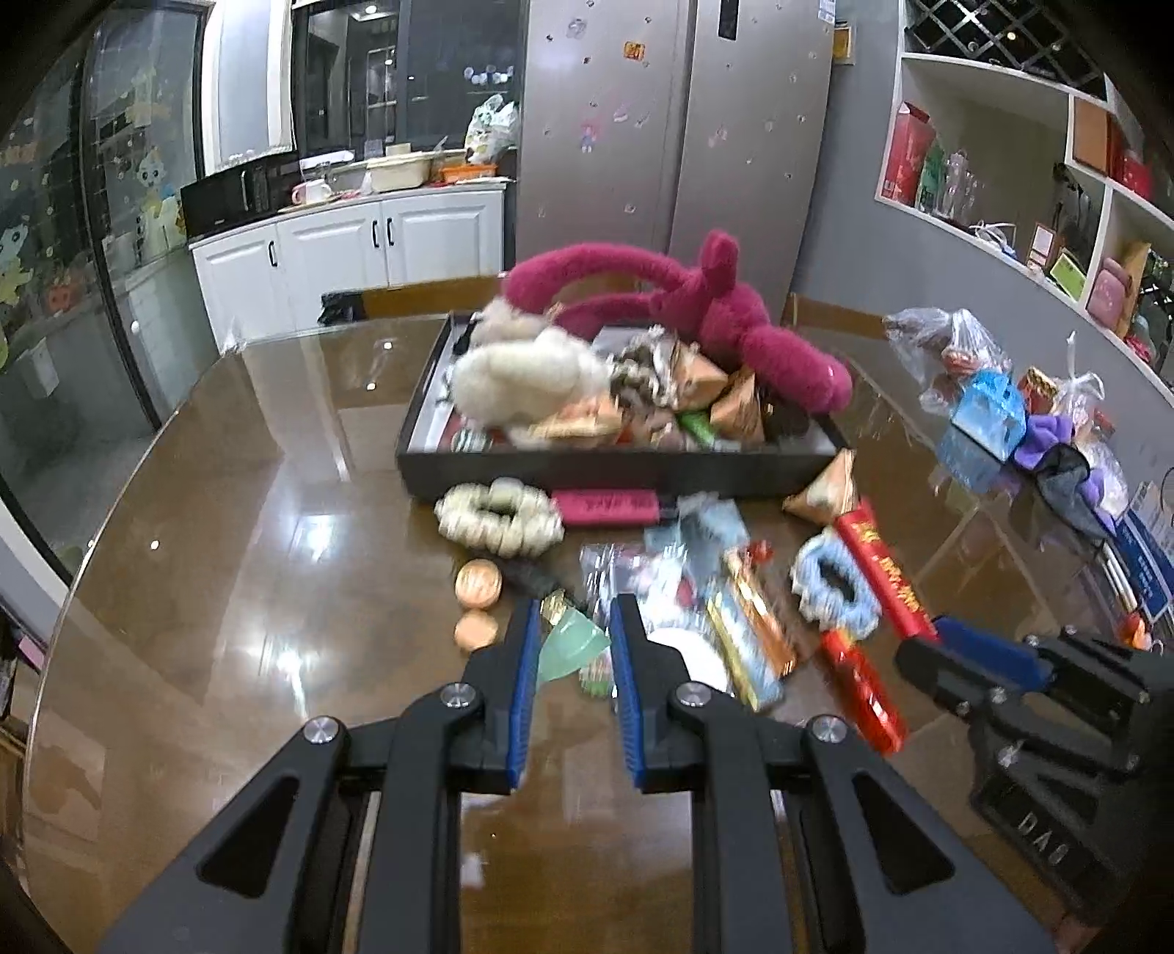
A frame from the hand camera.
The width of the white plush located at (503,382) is 52 millimeters.
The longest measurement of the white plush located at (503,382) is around 103 millimeters.
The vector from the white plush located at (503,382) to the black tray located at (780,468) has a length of 190 millimeters.
